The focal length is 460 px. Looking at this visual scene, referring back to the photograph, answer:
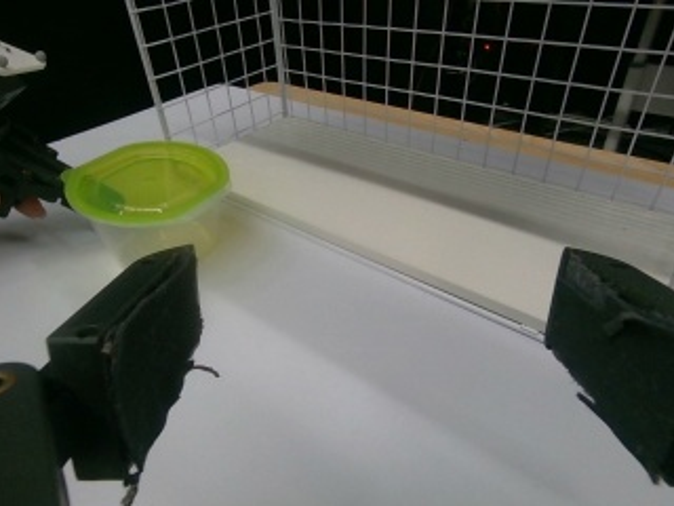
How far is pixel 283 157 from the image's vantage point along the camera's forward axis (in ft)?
1.429

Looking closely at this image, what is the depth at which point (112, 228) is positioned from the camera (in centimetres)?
29.9

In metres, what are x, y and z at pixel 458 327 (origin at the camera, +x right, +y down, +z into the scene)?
(0.072, 0.045, 0.274)

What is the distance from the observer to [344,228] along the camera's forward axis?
336 millimetres

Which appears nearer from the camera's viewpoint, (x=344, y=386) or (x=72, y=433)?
(x=72, y=433)

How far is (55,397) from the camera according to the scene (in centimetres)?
6.4

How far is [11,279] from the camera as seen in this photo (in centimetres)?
32.6

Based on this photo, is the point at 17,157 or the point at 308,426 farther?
the point at 17,157

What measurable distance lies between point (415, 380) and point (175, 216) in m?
0.179

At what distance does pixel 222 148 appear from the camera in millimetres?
457

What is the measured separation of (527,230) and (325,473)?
0.215 m

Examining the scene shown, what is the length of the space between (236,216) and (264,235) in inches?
1.57

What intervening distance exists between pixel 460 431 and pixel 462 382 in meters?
0.029

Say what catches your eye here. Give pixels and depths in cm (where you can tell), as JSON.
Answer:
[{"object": "wire basket", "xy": [409, 64]}, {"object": "container", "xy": [148, 195], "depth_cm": 34.9}]

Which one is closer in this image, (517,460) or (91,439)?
(91,439)

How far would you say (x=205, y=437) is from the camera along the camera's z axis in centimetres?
22.1

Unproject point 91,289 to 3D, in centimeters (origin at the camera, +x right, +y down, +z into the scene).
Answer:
(-17.1, 2.6, 31.3)

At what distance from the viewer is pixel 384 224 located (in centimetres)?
33.8
